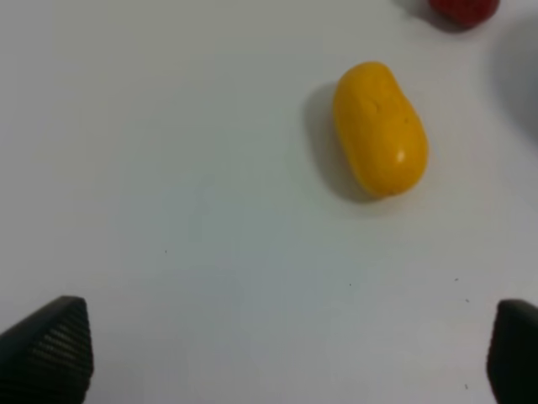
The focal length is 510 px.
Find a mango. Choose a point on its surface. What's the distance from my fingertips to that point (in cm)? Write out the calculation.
Where the fingertips would meet: pixel (287, 329), depth ≈ 12.4 cm
Mango: pixel (383, 140), depth ≈ 35.7 cm
Forward = object depth − fingertip depth = 35.7 − 12.4 = 23.3 cm
Right of the fingertips ≈ 7.4 cm
Down from the fingertips ≈ -7.5 cm
Total distance = √(forward² + right² + down²) = √(23.3² + 7.4² + (-7.5)²) = 25.6 cm
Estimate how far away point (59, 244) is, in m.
0.368
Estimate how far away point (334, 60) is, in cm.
46.5
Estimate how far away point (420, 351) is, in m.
0.340
